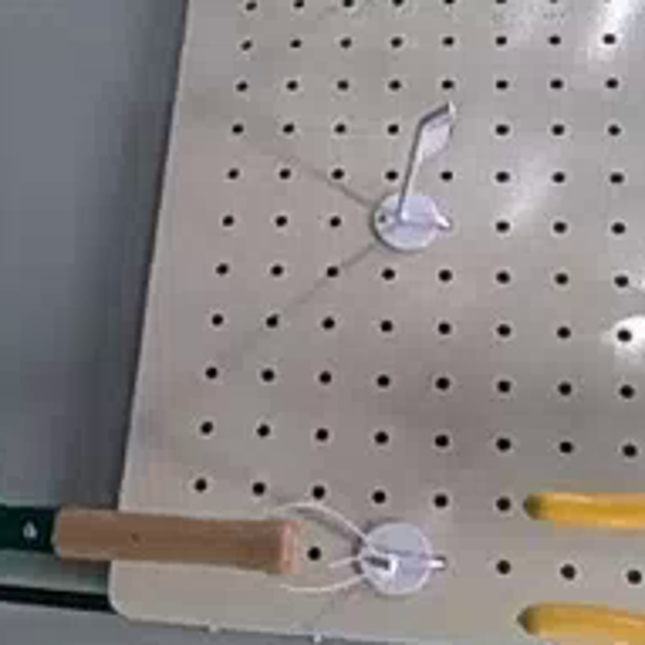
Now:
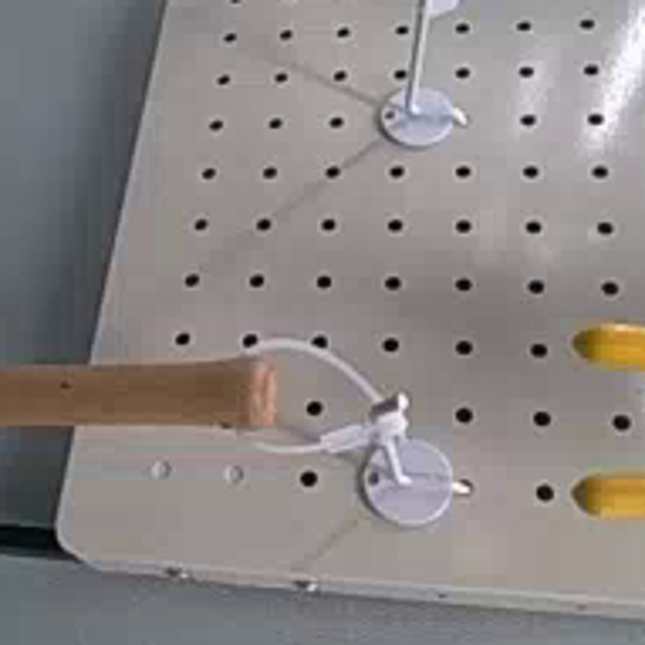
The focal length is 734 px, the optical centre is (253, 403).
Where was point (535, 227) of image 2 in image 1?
[505, 330]
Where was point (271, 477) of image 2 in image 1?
hidden
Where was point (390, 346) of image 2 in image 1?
[380, 438]
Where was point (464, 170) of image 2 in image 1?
[446, 274]
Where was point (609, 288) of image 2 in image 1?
[564, 388]
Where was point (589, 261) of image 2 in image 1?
[549, 364]
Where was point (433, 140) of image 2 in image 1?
[421, 244]
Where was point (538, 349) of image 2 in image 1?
[503, 443]
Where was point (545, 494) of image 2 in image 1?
[504, 568]
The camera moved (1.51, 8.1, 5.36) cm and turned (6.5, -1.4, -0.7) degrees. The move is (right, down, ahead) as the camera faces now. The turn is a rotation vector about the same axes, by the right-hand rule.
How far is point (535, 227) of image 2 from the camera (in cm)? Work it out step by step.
Match in image 1: (505, 330)
Lens distortion: small
Corrected for the turn = (505, 330) rotated by (-6.5, 1.4, 0.7) degrees = (524, 416)
Parallax in y = 416 - 227 = 189 px
Pixels from centre = 416 - 403 = 13 px
Depth = (focal length * move down - pixels from centre * move ahead) / parallax = (734 * 8.1 - 13 * 5.36) / 189 = (5945.4 - 69.68) / 189 = 5875.72 / 189 = 31.1 cm
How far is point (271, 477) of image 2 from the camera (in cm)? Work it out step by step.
Match in image 1: hidden, so can't triangulate
Depth by eye ~ 28.3 cm
